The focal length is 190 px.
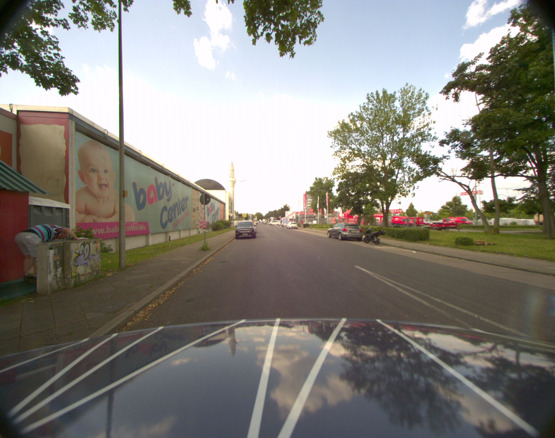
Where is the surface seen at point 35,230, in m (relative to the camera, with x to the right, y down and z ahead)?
(-6.21, 0.23, 4.96)

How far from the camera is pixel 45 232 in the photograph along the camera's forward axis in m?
4.43

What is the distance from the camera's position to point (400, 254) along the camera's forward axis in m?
9.99

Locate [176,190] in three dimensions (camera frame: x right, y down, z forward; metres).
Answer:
(-12.10, -3.67, 23.07)

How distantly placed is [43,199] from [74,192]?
6937 millimetres

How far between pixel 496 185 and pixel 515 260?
18.8 meters

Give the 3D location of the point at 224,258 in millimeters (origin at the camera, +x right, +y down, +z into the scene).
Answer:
(-2532, 1730, 9058)

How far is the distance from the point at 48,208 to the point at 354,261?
9.96m

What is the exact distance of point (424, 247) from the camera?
1189 centimetres

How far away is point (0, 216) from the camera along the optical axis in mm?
4188

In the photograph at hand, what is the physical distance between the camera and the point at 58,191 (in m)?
9.53

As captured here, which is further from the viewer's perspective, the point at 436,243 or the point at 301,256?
the point at 436,243

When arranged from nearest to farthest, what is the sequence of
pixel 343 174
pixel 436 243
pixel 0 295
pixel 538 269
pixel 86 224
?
pixel 0 295, pixel 538 269, pixel 86 224, pixel 436 243, pixel 343 174

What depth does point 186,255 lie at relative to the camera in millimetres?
9189

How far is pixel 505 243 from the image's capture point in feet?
40.3

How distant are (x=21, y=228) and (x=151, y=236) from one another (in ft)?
48.6

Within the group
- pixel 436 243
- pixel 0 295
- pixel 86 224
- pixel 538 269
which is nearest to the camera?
pixel 0 295

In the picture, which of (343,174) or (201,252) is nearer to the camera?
(201,252)

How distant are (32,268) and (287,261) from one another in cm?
688

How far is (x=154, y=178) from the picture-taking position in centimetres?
1828

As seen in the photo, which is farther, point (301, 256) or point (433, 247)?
point (433, 247)

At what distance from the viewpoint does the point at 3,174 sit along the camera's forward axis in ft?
15.6

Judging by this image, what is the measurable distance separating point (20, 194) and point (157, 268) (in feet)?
11.8
